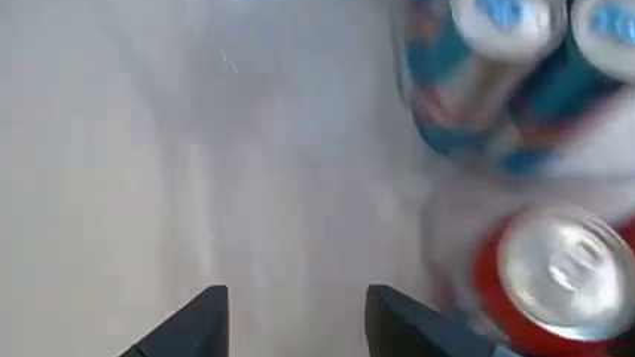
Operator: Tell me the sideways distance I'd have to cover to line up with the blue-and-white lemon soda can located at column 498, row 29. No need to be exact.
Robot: 0.09 metres right
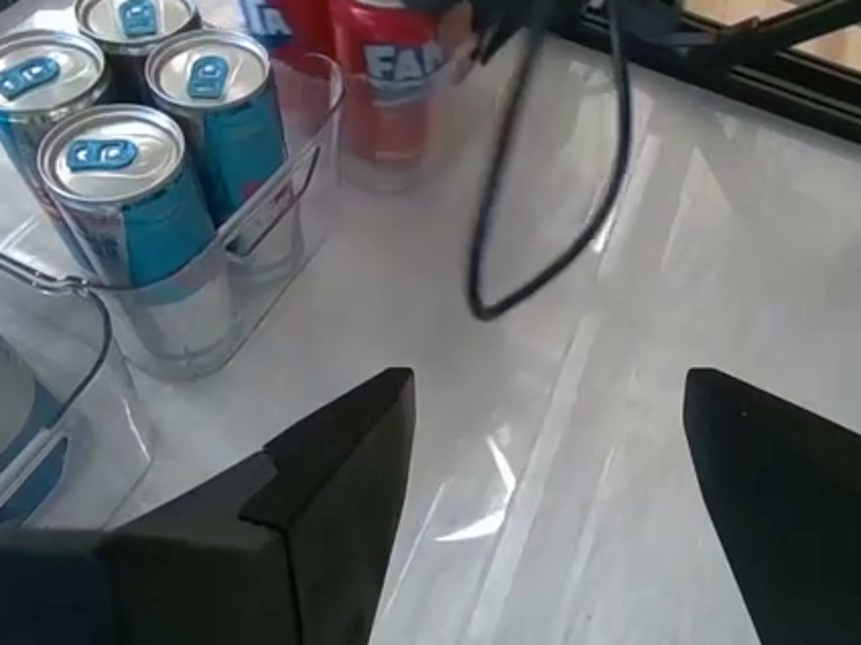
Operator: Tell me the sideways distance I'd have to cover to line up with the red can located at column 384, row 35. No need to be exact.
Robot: 0.07 metres left
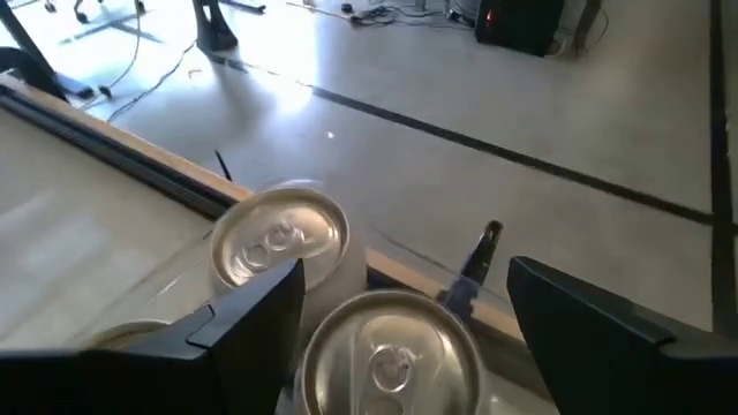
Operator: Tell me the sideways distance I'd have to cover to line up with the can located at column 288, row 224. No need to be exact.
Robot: 0.05 metres left
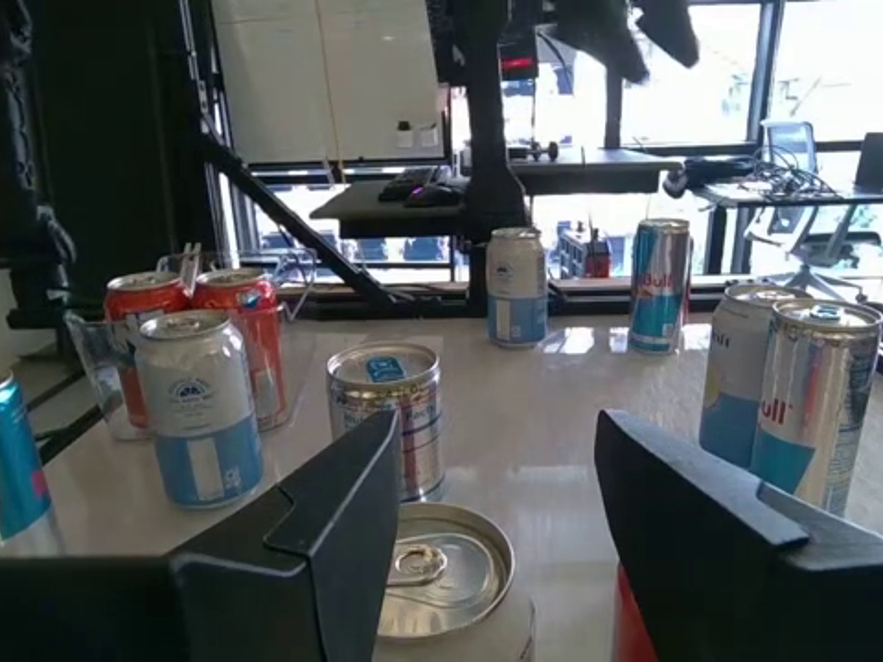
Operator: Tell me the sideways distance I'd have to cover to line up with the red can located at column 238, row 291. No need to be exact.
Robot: 0.17 metres left
